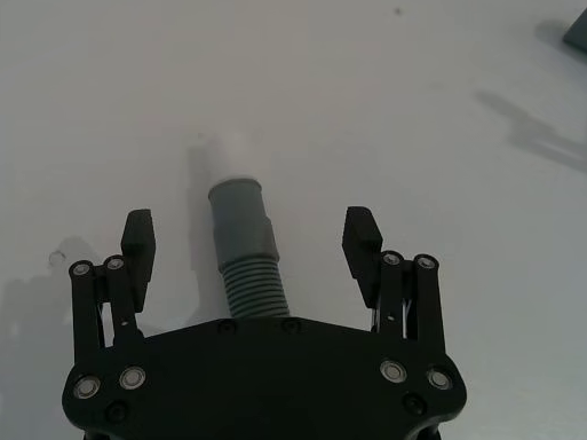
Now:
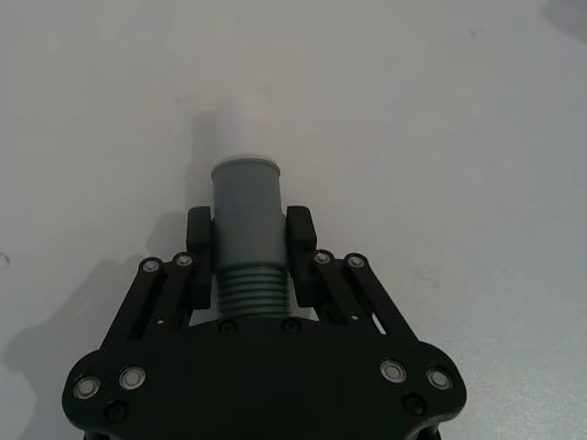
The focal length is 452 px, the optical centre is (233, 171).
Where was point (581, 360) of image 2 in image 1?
[505, 338]
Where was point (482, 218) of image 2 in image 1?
[430, 232]
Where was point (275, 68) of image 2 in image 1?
[275, 120]
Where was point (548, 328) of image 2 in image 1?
[480, 314]
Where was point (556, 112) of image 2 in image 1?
[488, 157]
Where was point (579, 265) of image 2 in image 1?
[504, 269]
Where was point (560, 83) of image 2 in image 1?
[491, 135]
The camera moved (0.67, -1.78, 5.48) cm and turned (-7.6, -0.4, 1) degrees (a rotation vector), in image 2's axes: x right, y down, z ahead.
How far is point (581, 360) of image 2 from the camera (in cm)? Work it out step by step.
In image 1: (505, 338)
Lens distortion: small
Without the rotation = (505, 338) rotated by (7.6, 0.4, -1) degrees = (501, 269)
Disparity in y = 269 − 360 = -91 px
Pixels from centre = 269 − 171 = 98 px
Depth = (focal length × move down − pixels from centre × move ahead) ÷ disparity = (452 × (-1.78) − 98 × 5.48) ÷ (-91) = (-804.56 − 537.04) ÷ (-91) = -1341.6 ÷ (-91) = 14.7 cm
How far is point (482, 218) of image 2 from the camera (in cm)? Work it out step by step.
In image 1: (430, 232)
Lens distortion: small
Without the rotation = (430, 232) rotated by (7.6, 0.4, -1) degrees = (433, 168)
Disparity in y = 168 − 218 = -50 px
Pixels from centre = 168 − 171 = -3 px
Depth = (focal length × move down − pixels from centre × move ahead) ÷ disparity = (452 × (-1.78) − (-3) × 5.48) ÷ (-50) = (-804.56 − (-16.44)) ÷ (-50) = -788.12 ÷ (-50) = 15.8 cm
